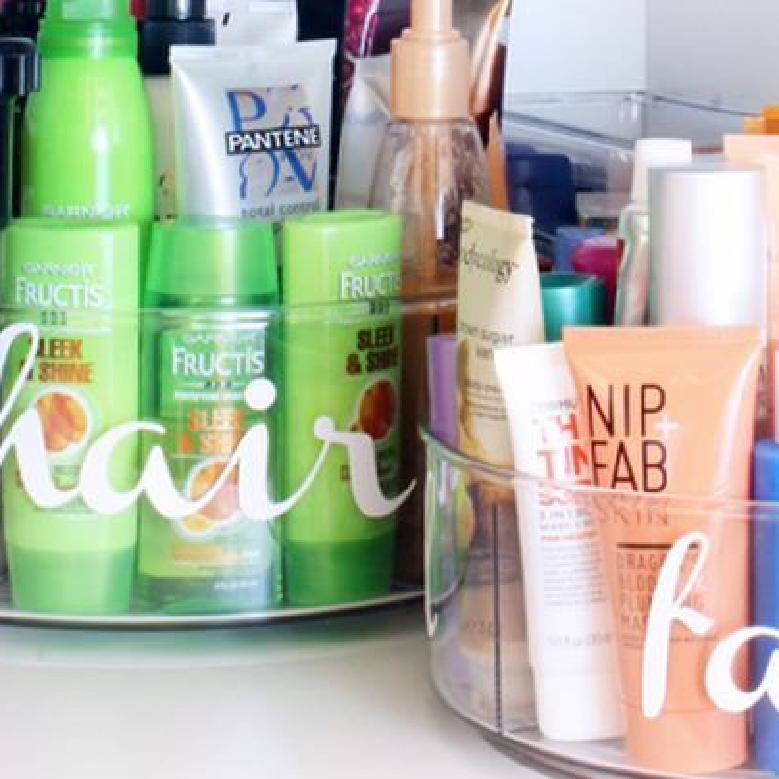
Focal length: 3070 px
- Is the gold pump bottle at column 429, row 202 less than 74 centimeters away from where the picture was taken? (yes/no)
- no
